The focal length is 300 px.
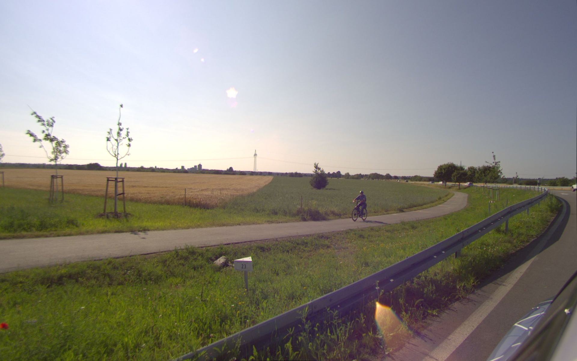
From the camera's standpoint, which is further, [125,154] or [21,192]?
[21,192]

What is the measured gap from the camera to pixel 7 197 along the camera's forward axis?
2103cm

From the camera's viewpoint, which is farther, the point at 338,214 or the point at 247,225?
the point at 338,214

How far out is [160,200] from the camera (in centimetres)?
2056

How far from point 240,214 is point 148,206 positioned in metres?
5.87

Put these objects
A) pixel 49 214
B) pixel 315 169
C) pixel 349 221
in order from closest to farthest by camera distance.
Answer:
1. pixel 49 214
2. pixel 349 221
3. pixel 315 169

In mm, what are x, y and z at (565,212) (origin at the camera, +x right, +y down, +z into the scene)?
(11906, 1453, 12671)

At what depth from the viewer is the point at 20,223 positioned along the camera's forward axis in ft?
30.7

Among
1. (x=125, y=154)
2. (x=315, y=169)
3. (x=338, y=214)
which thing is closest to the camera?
(x=125, y=154)

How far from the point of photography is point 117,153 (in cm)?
1410

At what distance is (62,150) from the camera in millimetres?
20659

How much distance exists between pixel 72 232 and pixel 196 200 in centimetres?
1011

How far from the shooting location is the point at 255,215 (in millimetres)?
16334

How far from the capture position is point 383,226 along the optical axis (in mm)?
14080

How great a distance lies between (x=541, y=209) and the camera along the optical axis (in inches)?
498

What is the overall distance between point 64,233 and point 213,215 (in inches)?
268

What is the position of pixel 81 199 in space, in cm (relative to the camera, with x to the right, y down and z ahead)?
(-1429, 154, 2101)

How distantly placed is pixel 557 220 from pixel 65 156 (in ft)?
88.4

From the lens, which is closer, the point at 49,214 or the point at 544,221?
the point at 544,221

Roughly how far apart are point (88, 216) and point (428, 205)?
32.7m

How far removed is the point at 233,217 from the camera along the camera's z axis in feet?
48.3

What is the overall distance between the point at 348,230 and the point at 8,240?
35.1ft

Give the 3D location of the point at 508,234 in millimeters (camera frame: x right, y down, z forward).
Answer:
(5837, 1446, 7793)
